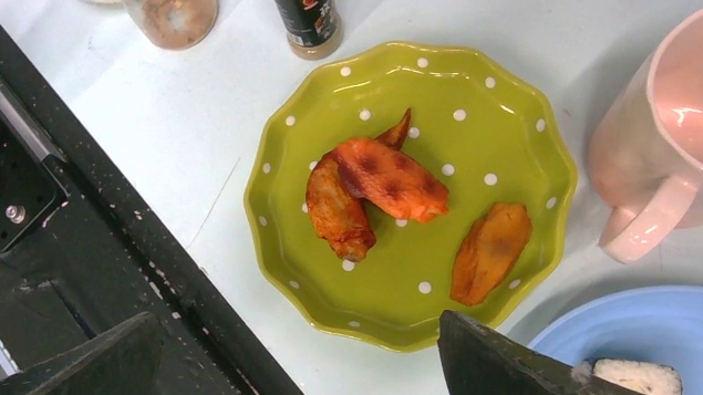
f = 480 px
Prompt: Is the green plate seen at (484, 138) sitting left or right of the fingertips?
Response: Right

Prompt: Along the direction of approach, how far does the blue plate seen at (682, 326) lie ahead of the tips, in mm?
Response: Roughly 55 millimeters

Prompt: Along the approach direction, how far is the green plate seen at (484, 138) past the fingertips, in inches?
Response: Roughly 6.6 inches

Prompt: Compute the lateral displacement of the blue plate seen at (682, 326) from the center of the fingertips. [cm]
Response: 20.6 centimeters right

